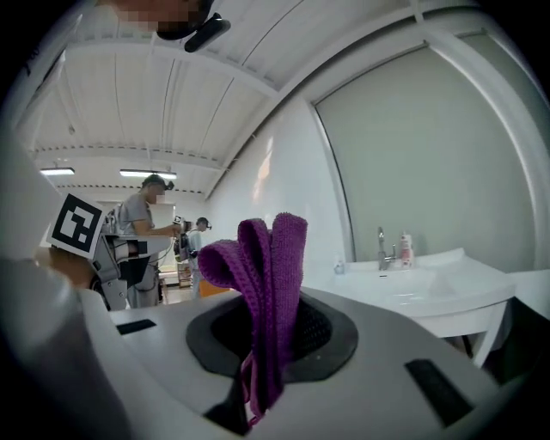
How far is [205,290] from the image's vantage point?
5.637 feet

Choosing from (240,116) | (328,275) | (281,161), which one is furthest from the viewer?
(240,116)

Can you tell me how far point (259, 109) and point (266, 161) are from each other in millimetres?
830

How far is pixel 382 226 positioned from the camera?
0.807 metres

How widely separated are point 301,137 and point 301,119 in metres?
0.245

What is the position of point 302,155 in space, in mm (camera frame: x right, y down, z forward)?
(268, -654, 1191)

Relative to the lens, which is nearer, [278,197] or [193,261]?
[278,197]

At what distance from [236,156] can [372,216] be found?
250.5 centimetres

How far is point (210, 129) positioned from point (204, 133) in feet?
0.478

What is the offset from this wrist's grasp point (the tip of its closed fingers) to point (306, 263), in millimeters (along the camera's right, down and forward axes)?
(283, 331, 1020)

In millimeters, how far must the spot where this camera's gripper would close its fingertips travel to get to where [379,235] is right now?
769

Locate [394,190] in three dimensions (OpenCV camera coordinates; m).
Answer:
(0.866, -0.225, 0.744)

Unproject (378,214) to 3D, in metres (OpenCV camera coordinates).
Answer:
(0.778, -0.050, 0.834)

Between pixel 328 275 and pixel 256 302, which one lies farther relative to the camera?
pixel 328 275

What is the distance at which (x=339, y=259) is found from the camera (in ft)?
2.921

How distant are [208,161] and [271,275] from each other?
3.085 meters

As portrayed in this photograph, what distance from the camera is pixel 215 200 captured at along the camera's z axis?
134.19 inches

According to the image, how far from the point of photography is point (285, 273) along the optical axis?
0.067 meters

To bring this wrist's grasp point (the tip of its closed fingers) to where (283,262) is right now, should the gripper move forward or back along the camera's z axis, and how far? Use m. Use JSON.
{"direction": "back", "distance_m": 0.039}

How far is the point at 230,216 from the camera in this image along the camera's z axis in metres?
2.484

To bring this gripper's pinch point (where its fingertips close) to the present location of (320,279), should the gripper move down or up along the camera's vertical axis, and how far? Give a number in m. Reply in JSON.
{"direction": "down", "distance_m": 0.440}

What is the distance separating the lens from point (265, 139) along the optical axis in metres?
1.671

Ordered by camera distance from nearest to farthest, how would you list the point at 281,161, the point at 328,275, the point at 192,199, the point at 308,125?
the point at 328,275 < the point at 308,125 < the point at 281,161 < the point at 192,199

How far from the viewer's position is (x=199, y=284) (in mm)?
1719

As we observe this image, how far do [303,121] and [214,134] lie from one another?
1579 millimetres

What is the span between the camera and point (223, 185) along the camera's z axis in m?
2.941

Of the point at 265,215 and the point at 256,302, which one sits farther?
the point at 265,215
